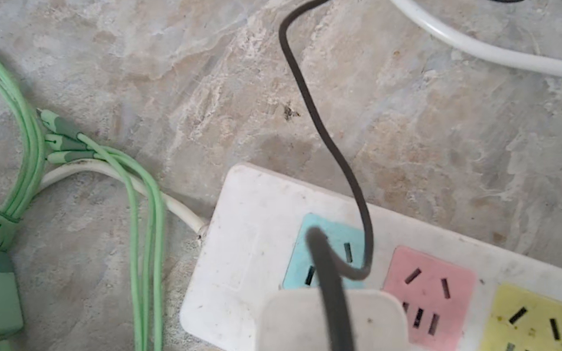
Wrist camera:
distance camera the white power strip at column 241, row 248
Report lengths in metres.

0.186 metres

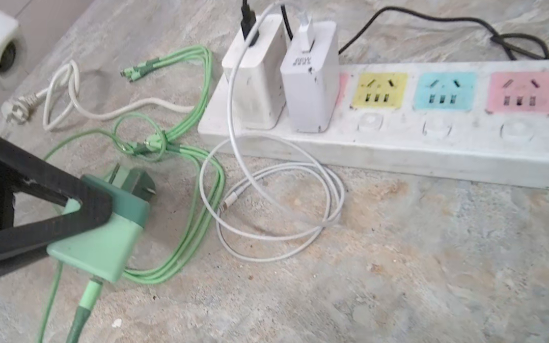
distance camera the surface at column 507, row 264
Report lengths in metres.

0.235 metres

